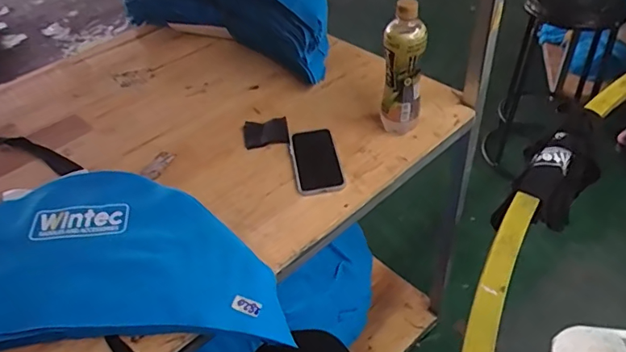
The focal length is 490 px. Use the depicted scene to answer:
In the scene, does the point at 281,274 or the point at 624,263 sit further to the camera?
the point at 624,263

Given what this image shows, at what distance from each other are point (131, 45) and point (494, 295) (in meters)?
0.955

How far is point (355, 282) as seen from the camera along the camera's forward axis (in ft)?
3.548

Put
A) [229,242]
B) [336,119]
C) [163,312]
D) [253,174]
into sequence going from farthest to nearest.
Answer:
[336,119] → [253,174] → [229,242] → [163,312]

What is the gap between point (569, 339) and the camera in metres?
0.523

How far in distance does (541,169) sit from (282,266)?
570mm

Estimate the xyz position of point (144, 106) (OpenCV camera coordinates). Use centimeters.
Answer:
(-32.9, -13.7, 95.5)

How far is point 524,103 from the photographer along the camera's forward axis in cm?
185.3

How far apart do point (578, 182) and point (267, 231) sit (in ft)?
2.116

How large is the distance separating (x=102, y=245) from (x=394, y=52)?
0.487 m

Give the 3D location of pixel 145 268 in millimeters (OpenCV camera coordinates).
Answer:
(-202, 112, 589)

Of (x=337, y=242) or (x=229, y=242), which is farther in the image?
(x=337, y=242)

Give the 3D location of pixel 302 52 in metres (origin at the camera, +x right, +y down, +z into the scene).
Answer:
(-0.020, -0.227, 0.895)

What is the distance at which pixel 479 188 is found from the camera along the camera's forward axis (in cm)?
192.5

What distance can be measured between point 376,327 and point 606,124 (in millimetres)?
1272

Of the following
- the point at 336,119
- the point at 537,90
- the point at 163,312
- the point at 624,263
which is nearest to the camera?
the point at 163,312

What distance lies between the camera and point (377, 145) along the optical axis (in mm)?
815

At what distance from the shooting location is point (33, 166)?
82.9 cm

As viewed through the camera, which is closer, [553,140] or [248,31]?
[553,140]

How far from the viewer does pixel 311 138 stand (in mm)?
822

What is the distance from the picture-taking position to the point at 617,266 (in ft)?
5.158

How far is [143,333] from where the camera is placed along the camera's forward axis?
581mm

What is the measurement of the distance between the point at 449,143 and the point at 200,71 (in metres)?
0.535
